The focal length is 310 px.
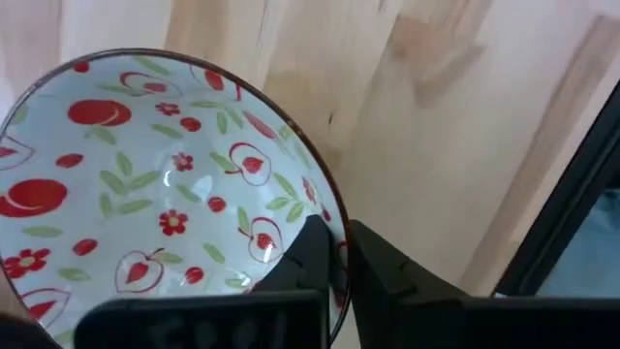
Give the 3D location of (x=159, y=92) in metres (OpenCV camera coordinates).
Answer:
(-0.049, -0.027, 0.100)

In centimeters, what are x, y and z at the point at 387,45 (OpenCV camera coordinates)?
(3.1, -5.5, 12.9)

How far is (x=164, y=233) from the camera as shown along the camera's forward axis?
0.135 meters

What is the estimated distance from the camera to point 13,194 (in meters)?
0.099

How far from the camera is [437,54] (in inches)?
5.10

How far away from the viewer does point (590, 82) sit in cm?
13.0

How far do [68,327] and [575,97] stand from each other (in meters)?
0.219

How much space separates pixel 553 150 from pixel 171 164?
16.7 centimetres

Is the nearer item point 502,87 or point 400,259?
point 400,259

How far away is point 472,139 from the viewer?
0.455 ft

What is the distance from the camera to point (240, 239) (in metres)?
0.141

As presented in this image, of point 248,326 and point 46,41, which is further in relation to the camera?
point 46,41

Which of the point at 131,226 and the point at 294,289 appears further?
the point at 131,226

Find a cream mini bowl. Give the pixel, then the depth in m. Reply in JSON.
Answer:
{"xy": [166, 184], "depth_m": 0.133}

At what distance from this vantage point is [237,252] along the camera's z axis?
14.1 centimetres

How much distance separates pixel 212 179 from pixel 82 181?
0.153 feet

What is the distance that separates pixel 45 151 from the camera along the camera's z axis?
0.327 feet

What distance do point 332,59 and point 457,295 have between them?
104 mm
